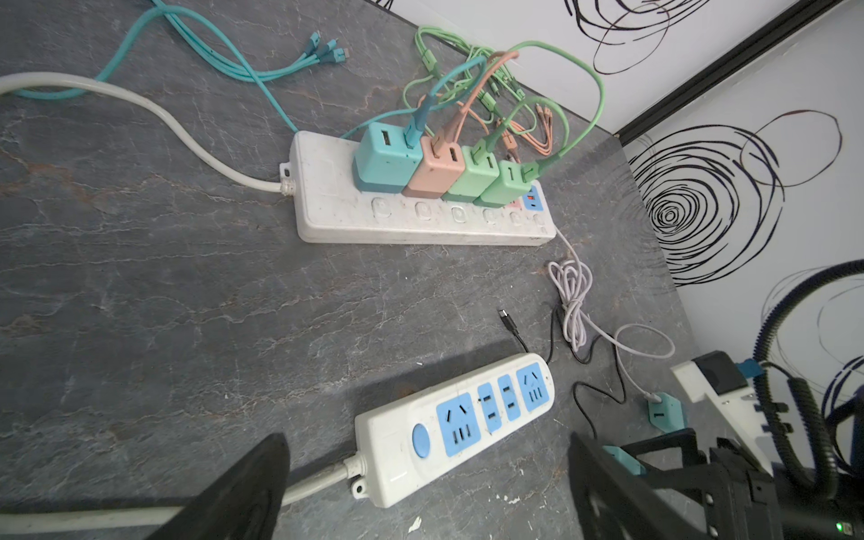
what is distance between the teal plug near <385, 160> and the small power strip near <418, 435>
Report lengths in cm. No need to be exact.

18 cm.

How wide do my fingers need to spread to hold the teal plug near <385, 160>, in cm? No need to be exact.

4 cm.

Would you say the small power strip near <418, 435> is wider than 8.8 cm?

No.

